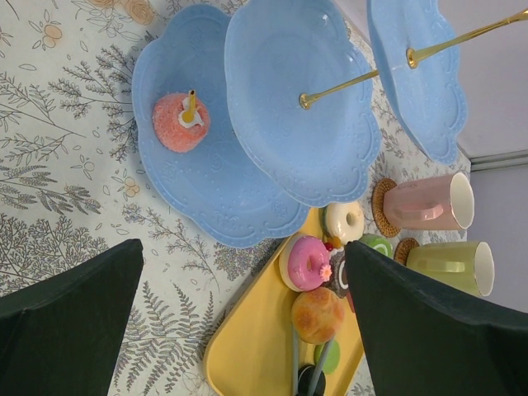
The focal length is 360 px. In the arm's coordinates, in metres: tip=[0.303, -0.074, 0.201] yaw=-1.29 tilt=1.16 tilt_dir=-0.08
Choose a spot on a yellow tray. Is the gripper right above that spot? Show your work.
Yellow tray: pixel (248, 350)
Where the gripper would land: (101, 251)
Gap right in the image: about 0.163 m
Gap up in the image: about -0.104 m
Image right, in the arm's axes = (cos(yaw), sin(yaw)) = (cos(-1.29), sin(-1.29)) = (0.277, -0.961)
Image up, in the arm's axes = (-sin(yaw), cos(yaw)) = (0.961, 0.277)
Move = gap right * image right + gap up * image up = 0.163 * (0.277, -0.961) + (-0.104) * (0.961, 0.277) = (-0.055, -0.185) m
Target = tip + move = (0.303, -0.074) + (-0.055, -0.185) = (0.248, -0.259) m
Length of the move = sqrt((-0.055)^2 + (-0.185)^2) = 0.193 m
Lined up (within 0.02 m)? 0.193 >= 0.02, so no
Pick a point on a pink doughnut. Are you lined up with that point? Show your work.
Pink doughnut: pixel (304, 259)
Where the gripper would land: (101, 251)
Gap right in the image: about 0.216 m
Gap up in the image: about -0.007 m
Image right, in the arm's axes = (cos(yaw), sin(yaw)) = (cos(-1.29), sin(-1.29)) = (0.277, -0.961)
Image up, in the arm's axes = (-sin(yaw), cos(yaw)) = (0.961, 0.277)
Move = gap right * image right + gap up * image up = 0.216 * (0.277, -0.961) + (-0.007) * (0.961, 0.277) = (0.053, -0.210) m
Target = tip + move = (0.303, -0.074) + (0.053, -0.210) = (0.356, -0.284) m
Length of the move = sqrt(0.053^2 + (-0.210)^2) = 0.217 m
Lined up (within 0.02 m)? 0.217 >= 0.02, so no
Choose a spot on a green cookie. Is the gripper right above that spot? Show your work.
Green cookie: pixel (333, 355)
Where the gripper would land: (101, 251)
Gap right in the image: about 0.303 m
Gap up in the image: about -0.131 m
Image right, in the arm's axes = (cos(yaw), sin(yaw)) = (cos(-1.29), sin(-1.29)) = (0.277, -0.961)
Image up, in the arm's axes = (-sin(yaw), cos(yaw)) = (0.961, 0.277)
Move = gap right * image right + gap up * image up = 0.303 * (0.277, -0.961) + (-0.131) * (0.961, 0.277) = (-0.042, -0.327) m
Target = tip + move = (0.303, -0.074) + (-0.042, -0.327) = (0.261, -0.401) m
Length of the move = sqrt((-0.042)^2 + (-0.327)^2) = 0.330 m
Lined up (within 0.02 m)? 0.330 >= 0.02, so no
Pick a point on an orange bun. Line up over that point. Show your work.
Orange bun: pixel (316, 308)
Where the gripper would land: (101, 251)
Gap right in the image: about 0.231 m
Gap up in the image: about -0.062 m
Image right, in the arm's axes = (cos(yaw), sin(yaw)) = (cos(-1.29), sin(-1.29)) = (0.277, -0.961)
Image up, in the arm's axes = (-sin(yaw), cos(yaw)) = (0.961, 0.277)
Move = gap right * image right + gap up * image up = 0.231 * (0.277, -0.961) + (-0.062) * (0.961, 0.277) = (0.004, -0.239) m
Target = tip + move = (0.303, -0.074) + (0.004, -0.239) = (0.307, -0.313) m
Length of the move = sqrt(0.004^2 + (-0.239)^2) = 0.239 m
Already lined up (within 0.02 m)? 0.239 >= 0.02, so no
